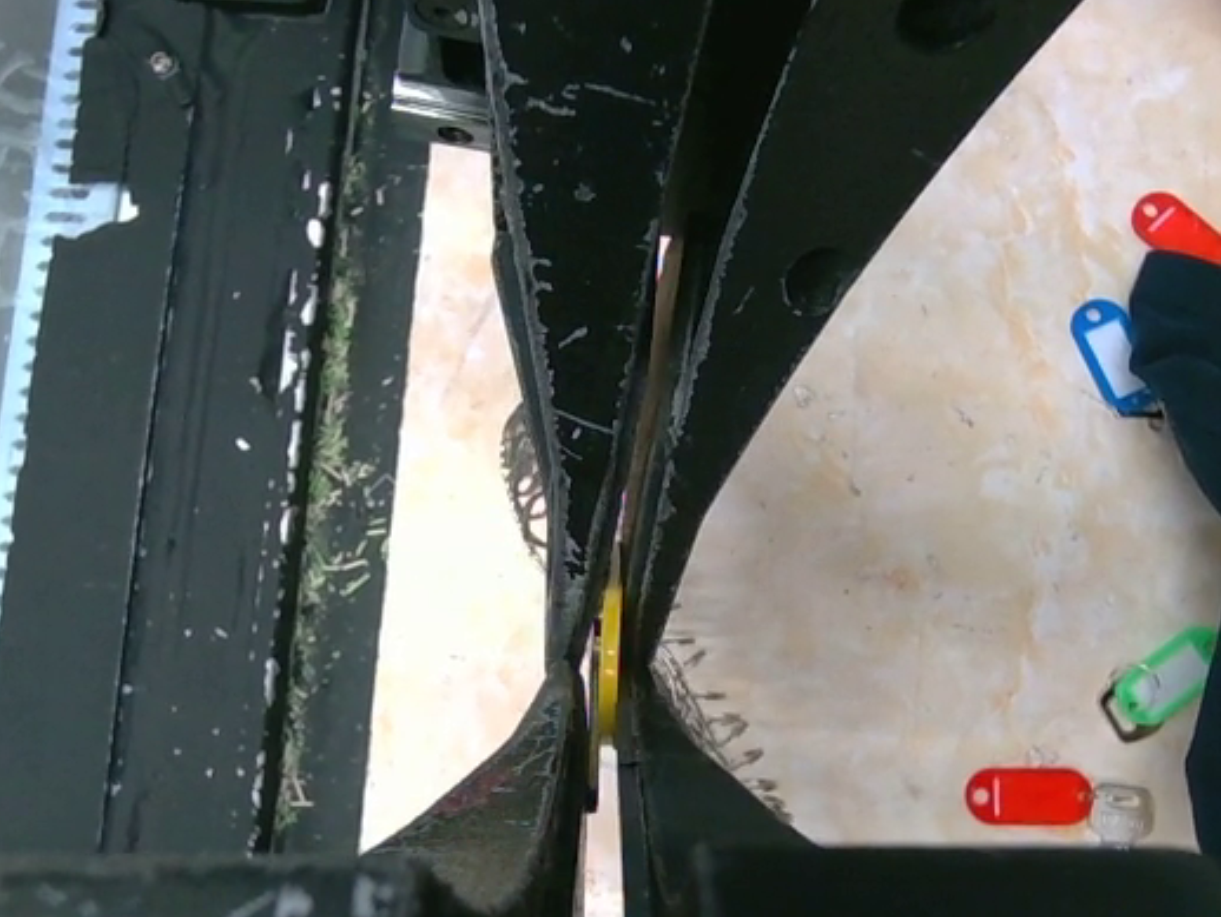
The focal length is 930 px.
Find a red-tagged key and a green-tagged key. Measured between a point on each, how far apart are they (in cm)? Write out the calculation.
Red-tagged key: at (1005, 797), depth ≈ 35.8 cm
Green-tagged key: at (1158, 687), depth ≈ 35.8 cm
Difference in the image plane ≈ 7.4 cm
Depth difference = 35.8 − 35.8 = 0.0 cm
Distance = √(difference in the image plane² + depth difference²) = √(7.4² + 0.0²) = 7.4 cm
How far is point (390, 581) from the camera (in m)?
0.376
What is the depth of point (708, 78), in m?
0.089
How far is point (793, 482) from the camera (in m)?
0.374
